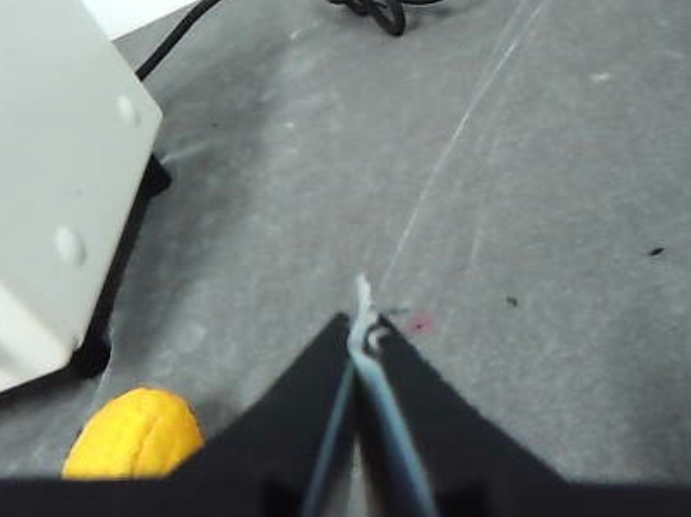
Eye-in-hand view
tool tip to the corn located at x=136, y=436 along axis: 10 cm.
the corn located at x=136, y=436 lateral offset: Left 7 cm.
